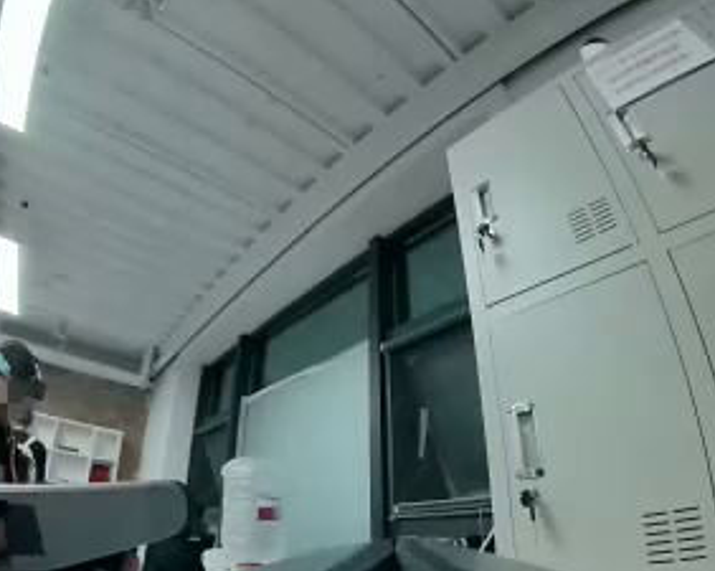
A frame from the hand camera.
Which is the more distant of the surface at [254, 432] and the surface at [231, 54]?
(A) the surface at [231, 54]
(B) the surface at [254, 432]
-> B
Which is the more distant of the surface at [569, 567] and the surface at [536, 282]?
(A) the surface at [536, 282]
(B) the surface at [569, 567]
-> A
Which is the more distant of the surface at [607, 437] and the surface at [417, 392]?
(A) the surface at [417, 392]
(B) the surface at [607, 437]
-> A
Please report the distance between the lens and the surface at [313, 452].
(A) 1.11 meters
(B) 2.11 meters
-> B
